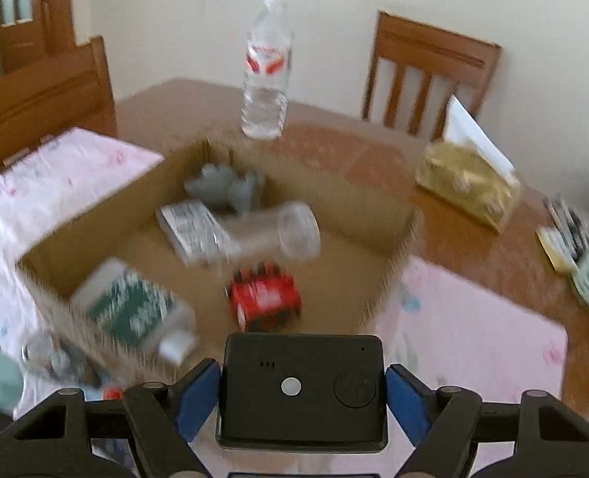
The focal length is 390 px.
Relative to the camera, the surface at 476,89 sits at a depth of 101.3 cm.
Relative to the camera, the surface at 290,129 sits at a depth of 60.7 cm.
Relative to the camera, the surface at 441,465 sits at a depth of 5.7 cm.
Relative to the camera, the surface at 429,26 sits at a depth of 98.4 cm.
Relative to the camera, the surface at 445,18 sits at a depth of 98.2 cm.
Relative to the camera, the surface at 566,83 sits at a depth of 89.6 cm.
